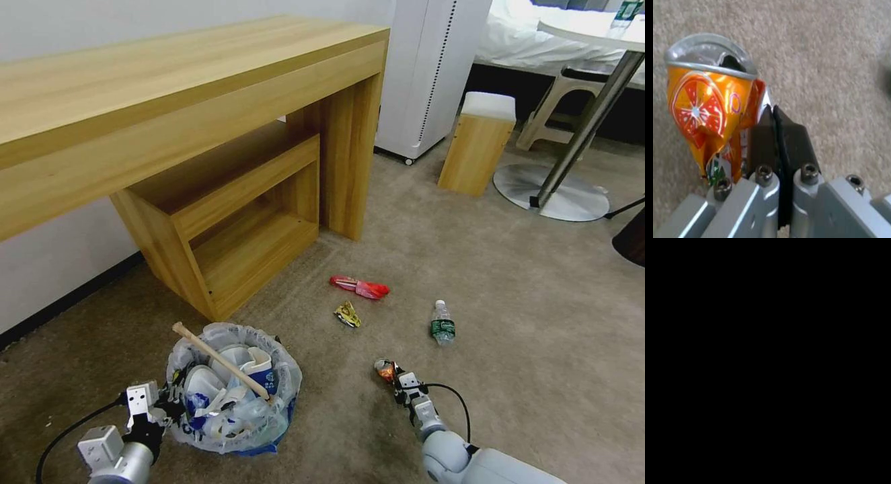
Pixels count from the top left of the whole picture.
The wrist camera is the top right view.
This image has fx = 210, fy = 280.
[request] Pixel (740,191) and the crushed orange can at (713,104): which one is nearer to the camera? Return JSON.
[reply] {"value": "pixel (740,191)"}
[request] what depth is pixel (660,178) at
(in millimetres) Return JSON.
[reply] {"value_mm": 128}
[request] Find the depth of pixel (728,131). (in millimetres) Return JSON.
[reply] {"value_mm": 129}
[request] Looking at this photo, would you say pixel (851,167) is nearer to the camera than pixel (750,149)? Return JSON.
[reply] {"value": false}
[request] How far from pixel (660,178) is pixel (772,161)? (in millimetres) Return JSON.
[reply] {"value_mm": 79}
